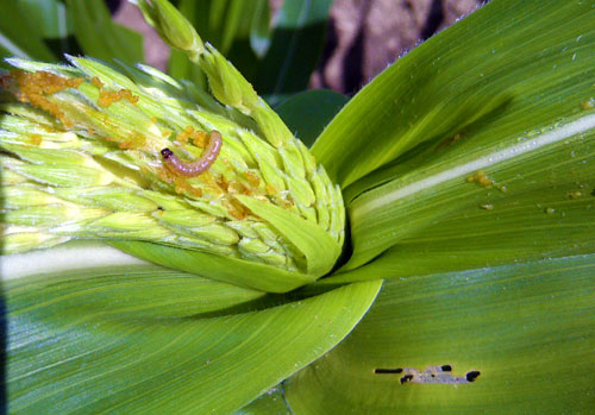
<question>camera to the green corn leaf near column 161, row 339 distance pls
a) 25.0 centimeters
b) 12.4 centimeters</question>
<answer>b</answer>
<question>Estimate the distance from the camera to the feeding damage hole near column 430, row 375.
a) 13.0 centimeters
b) 35.4 centimeters
c) 21.4 centimeters</question>
<answer>a</answer>
<question>Work out how far the spot at pixel column 157, row 83 is from the camera's viewpoint.
a) 10.9 centimeters
b) 6.1 centimeters</question>
<answer>a</answer>
<question>How far away does the spot at pixel column 357, row 123 sit from the point where this was shot?
a) 13.3 centimeters
b) 28.3 centimeters</question>
<answer>a</answer>
<question>Tell me whether the spot at pixel column 549, row 45 is closer to the camera than the spot at pixel column 386, row 320.
a) Yes
b) No</question>
<answer>a</answer>
